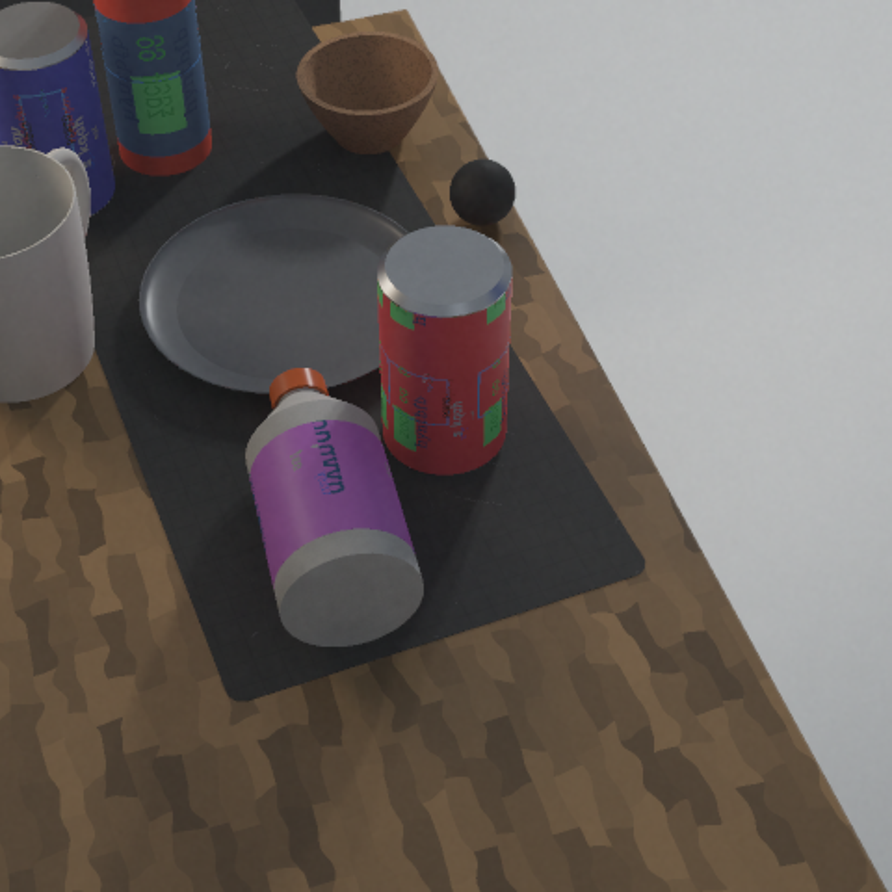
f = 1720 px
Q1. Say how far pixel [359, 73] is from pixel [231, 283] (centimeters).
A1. 19.3

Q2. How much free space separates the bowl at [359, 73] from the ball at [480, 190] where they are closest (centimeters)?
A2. 5.1

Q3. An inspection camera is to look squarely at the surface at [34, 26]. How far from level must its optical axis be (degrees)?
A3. 90

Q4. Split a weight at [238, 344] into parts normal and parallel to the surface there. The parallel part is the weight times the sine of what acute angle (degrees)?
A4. 0

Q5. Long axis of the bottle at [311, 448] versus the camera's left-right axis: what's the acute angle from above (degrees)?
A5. 76

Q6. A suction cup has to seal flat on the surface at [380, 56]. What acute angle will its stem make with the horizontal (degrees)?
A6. 22

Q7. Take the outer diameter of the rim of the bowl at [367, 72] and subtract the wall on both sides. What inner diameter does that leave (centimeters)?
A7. 8.0

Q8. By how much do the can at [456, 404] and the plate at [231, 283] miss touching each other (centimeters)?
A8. 2.0

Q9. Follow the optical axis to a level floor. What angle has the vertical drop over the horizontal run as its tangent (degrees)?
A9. 47

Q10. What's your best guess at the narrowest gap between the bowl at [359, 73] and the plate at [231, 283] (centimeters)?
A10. 4.7

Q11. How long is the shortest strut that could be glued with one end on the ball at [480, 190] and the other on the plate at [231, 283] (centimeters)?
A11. 3.3

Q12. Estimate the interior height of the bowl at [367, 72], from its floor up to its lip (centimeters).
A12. 4.4

